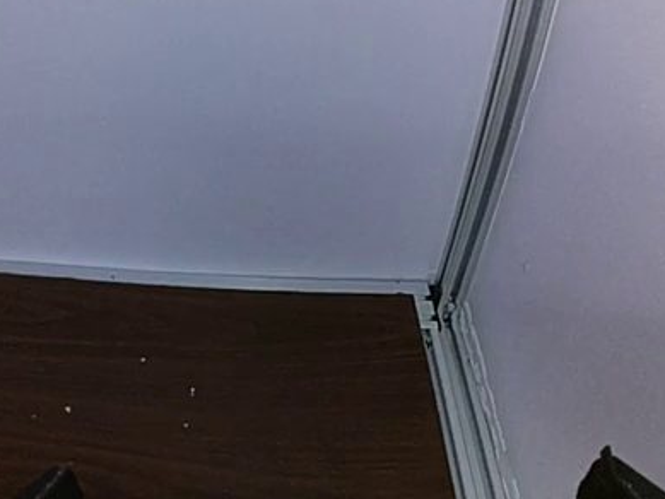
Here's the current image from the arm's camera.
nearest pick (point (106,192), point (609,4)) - Point (609,4)
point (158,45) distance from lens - 18 inches
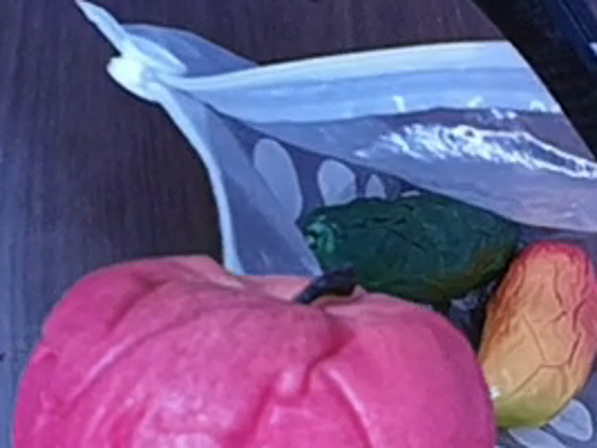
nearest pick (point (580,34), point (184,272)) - Point (184,272)
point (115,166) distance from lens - 15 inches
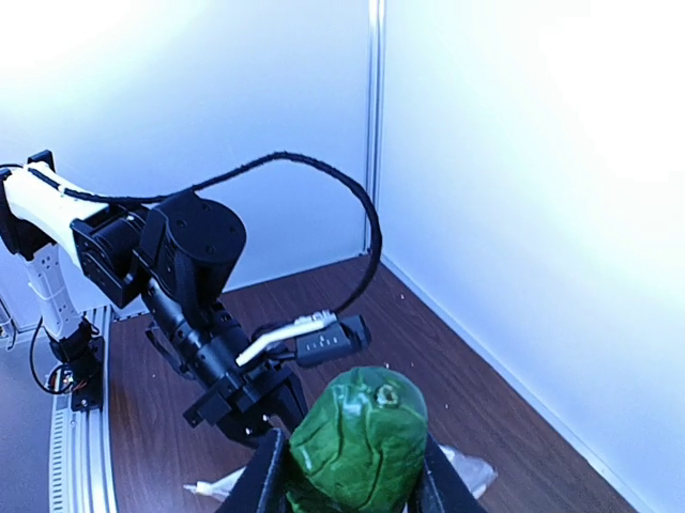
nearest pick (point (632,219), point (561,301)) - Point (632,219)
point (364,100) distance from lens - 33 inches
